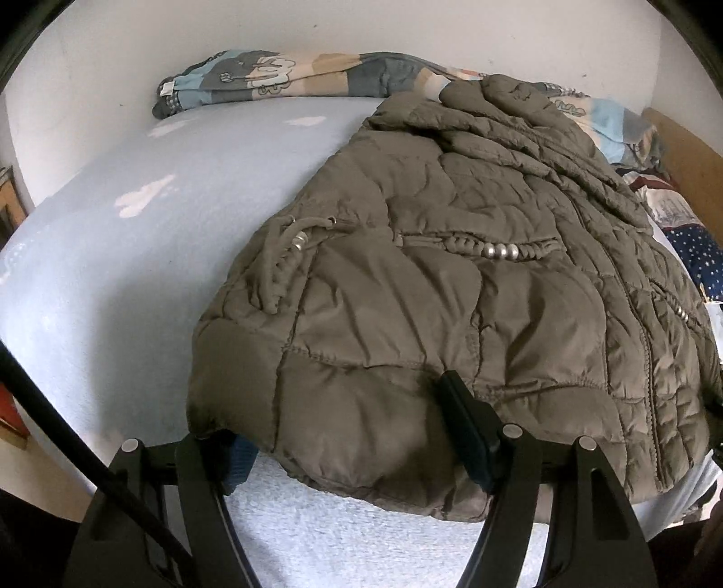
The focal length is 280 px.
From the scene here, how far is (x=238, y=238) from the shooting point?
7.60 inches

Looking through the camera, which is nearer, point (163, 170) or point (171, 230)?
point (171, 230)

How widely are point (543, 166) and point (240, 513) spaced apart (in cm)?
38.5

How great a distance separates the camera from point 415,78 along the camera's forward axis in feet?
1.725

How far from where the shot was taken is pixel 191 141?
1.180ft

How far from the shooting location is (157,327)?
0.141 meters

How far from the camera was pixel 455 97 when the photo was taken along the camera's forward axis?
28.2 centimetres

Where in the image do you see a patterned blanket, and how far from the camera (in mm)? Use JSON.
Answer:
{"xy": [294, 76], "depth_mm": 537}

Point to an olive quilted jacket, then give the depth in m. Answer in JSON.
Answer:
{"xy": [452, 281], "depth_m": 0.132}

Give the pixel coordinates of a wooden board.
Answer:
(687,153)

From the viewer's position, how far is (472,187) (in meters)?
0.205

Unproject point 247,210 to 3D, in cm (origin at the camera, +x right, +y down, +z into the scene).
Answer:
(-9.6, -7.9, 21.7)

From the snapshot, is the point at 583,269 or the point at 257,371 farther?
the point at 583,269

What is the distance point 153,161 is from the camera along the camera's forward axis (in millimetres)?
313

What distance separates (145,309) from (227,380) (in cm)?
12.0

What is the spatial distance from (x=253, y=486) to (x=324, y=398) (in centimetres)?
6.1

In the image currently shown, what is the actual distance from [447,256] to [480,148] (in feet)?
0.585

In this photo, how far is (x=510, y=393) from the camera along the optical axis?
0.351 feet

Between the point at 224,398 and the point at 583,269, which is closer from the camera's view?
the point at 224,398

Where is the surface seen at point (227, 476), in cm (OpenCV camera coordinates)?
(-3.9, 5.1, 6.4)

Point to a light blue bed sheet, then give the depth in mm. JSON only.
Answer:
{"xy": [180, 203], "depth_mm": 228}
